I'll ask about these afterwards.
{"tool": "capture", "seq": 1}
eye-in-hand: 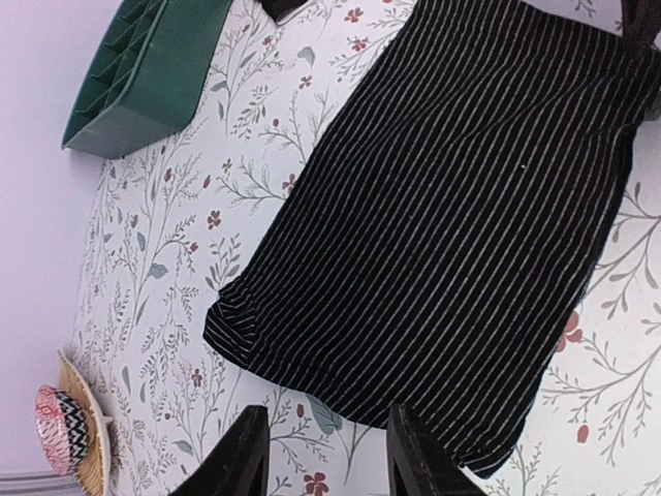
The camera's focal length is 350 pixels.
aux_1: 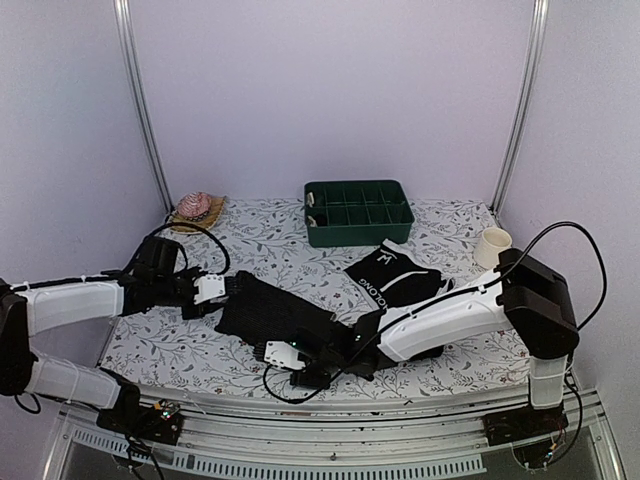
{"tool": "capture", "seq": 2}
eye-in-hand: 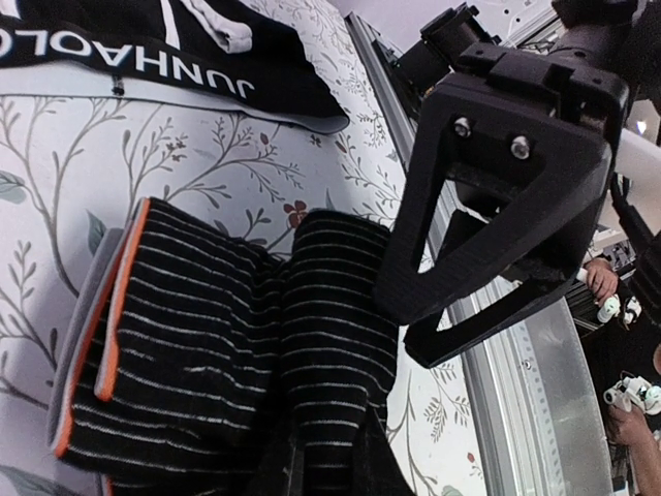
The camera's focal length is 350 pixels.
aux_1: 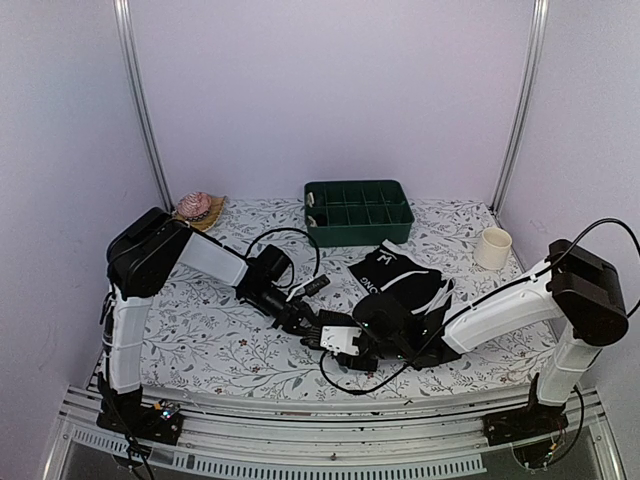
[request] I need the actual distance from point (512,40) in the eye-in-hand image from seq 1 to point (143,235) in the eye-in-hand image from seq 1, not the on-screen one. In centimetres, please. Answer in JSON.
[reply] {"result_cm": 36.5}
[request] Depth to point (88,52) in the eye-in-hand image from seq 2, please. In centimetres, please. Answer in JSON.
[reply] {"result_cm": 11.4}
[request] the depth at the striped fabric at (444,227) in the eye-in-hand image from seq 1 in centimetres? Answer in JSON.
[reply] {"result_cm": 16.3}
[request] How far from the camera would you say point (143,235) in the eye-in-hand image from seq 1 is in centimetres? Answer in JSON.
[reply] {"result_cm": 33.8}
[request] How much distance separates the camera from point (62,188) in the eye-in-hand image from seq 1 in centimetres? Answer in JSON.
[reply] {"result_cm": 41.0}
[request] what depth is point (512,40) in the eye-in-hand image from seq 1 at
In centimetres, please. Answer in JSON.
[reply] {"result_cm": 15.6}
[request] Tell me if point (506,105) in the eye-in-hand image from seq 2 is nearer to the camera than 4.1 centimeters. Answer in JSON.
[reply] {"result": false}
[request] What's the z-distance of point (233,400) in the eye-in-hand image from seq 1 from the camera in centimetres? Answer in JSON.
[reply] {"result_cm": 22.7}
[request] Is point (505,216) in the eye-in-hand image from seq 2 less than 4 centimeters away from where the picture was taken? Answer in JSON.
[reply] {"result": false}
